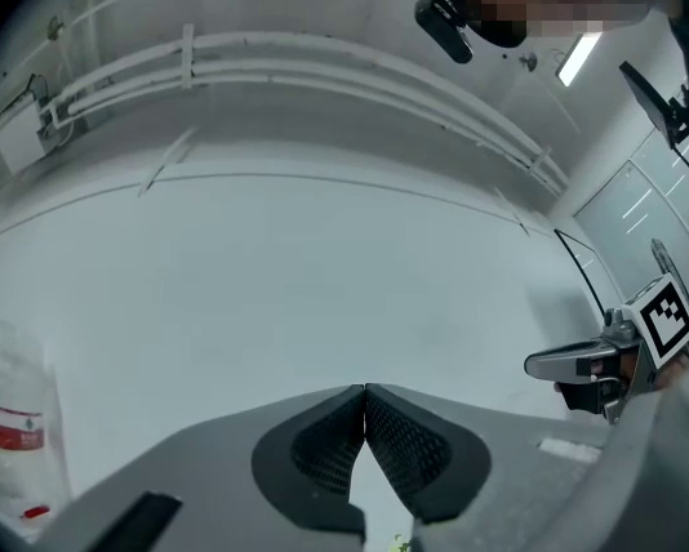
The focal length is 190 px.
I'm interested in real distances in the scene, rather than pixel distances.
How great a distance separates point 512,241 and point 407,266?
1003 mm

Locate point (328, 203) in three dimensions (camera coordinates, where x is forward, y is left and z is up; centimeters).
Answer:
(79.1, 7.0, 30.5)

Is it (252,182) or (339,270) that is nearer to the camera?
(339,270)

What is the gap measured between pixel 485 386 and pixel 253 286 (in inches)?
31.86

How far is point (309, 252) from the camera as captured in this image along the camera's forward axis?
64.1 centimetres

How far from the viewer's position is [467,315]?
0.637 metres

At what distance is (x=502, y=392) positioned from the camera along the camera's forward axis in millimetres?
490

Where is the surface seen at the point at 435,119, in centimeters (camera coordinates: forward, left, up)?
(115.2, -65.4, 120.5)

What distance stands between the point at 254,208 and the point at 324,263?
14.16 inches

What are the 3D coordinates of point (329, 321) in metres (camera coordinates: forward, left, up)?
(0.530, 0.042, -0.127)

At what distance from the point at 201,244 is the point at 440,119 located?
1.707 m

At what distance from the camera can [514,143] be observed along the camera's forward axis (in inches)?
49.76

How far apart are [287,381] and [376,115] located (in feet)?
6.540

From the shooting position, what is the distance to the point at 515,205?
148.1 cm

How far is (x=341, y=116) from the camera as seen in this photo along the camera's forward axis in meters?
1.422

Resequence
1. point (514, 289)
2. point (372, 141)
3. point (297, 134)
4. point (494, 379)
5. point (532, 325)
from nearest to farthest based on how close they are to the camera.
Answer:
point (494, 379) < point (532, 325) < point (514, 289) < point (297, 134) < point (372, 141)

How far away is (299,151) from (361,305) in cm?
95.7

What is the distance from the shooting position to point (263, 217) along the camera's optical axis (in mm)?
683

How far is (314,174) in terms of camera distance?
88.4cm

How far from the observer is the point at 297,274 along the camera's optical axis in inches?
23.22

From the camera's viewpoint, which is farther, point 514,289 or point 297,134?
point 297,134

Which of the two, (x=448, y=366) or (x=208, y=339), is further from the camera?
(x=448, y=366)

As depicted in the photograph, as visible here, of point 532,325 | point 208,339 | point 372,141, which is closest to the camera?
point 208,339
